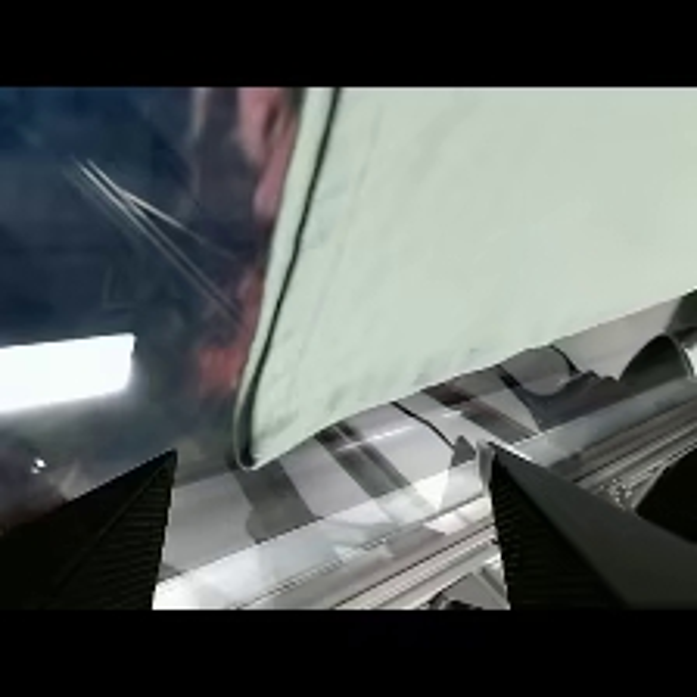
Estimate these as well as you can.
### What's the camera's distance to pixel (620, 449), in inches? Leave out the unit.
24.2

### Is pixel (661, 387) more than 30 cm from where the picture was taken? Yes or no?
yes

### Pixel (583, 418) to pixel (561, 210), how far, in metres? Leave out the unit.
0.228

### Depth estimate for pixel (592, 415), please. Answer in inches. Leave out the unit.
19.6

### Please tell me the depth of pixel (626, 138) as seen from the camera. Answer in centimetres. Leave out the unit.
29.3

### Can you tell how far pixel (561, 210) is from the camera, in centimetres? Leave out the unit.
29.8

